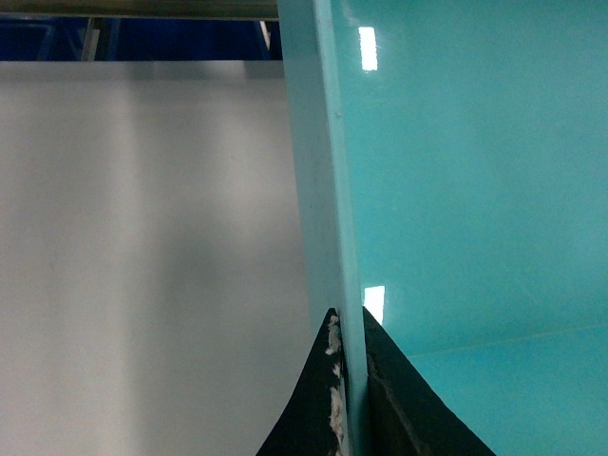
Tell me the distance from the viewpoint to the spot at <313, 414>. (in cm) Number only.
6.4
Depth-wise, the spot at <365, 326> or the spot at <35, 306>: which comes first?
spot at <365, 326>
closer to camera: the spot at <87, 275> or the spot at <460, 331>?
spot at <460, 331>
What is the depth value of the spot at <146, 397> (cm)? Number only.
29.4
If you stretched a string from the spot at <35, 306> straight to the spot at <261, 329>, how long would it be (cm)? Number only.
18.5
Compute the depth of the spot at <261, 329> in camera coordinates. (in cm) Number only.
32.9
